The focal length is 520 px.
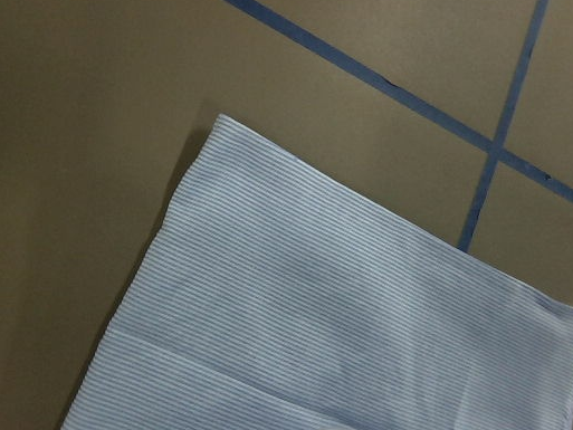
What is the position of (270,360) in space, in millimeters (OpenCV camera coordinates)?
(-9, 86, 307)

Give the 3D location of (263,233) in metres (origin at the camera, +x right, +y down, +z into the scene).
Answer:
(-0.014, 0.011, 0.312)

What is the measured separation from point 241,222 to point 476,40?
215 mm

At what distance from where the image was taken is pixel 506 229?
38.2 centimetres

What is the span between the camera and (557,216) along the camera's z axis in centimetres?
39.9

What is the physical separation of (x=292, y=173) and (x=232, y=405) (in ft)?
0.459

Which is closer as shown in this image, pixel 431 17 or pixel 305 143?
pixel 305 143

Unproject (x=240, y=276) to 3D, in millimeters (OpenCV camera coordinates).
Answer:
(-27, 37, 309)

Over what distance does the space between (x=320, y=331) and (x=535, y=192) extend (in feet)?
0.656

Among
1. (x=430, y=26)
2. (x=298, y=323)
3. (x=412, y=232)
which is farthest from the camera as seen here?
(x=430, y=26)

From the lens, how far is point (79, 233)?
280 millimetres

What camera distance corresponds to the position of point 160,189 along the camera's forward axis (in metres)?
0.297

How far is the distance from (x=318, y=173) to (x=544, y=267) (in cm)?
20.0

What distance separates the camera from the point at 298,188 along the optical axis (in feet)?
1.023

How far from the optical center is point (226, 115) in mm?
297

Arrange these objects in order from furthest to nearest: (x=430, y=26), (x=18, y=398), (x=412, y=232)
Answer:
(x=430, y=26), (x=412, y=232), (x=18, y=398)

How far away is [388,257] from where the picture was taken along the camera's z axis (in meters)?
0.330

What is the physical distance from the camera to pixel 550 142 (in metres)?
0.396

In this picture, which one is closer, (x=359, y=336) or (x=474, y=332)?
(x=359, y=336)

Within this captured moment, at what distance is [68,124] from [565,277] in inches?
14.39

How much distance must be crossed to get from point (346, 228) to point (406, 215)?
2.08 inches

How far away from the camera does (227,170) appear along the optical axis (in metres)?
0.303

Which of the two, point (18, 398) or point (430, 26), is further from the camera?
point (430, 26)
